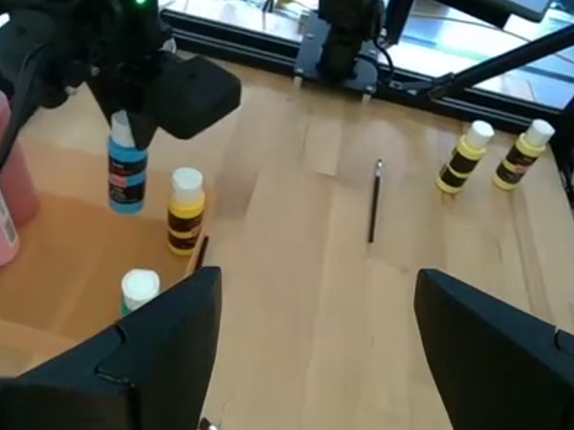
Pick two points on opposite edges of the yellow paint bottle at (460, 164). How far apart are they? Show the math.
Physical size ≈ 10.1 cm
Endpoints: (444, 192), (485, 123)
Size in the image = √((485 − 444)² + (192 − 123)²) = 80 px
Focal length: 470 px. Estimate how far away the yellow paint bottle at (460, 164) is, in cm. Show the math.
Distance from the camera = focal length × physical size / size in the image = 470 × 10.1 / 80 = 59.3 cm
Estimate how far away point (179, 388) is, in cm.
7.6
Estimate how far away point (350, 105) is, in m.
0.704
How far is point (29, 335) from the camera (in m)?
0.351
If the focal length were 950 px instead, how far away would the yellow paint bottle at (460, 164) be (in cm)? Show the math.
Distance from the camera = focal length × physical size / size in the image = 950 × 10.1 / 80 = 119.9 cm
